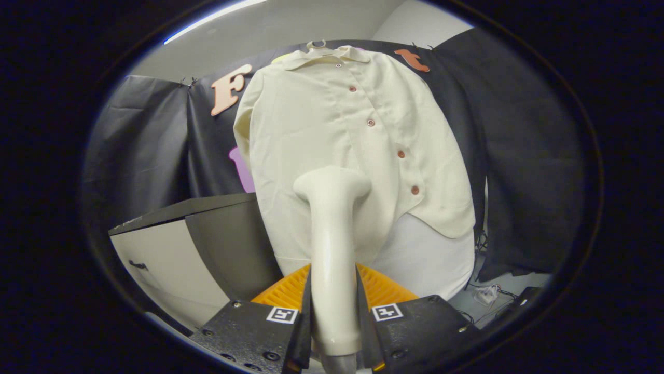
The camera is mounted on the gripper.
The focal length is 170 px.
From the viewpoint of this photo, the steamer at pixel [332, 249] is 12.6 centimetres away.
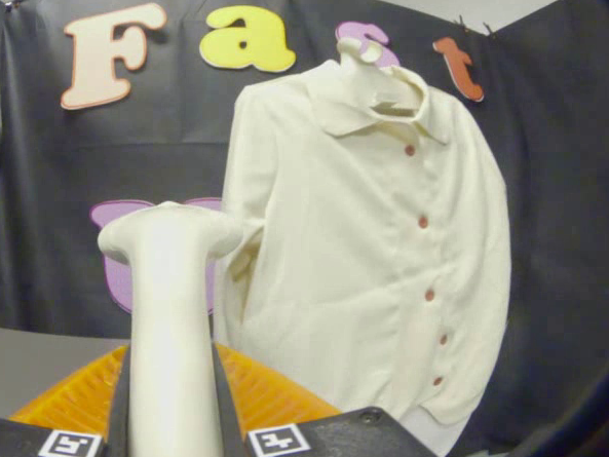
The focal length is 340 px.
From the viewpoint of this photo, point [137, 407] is 9.0 centimetres away.
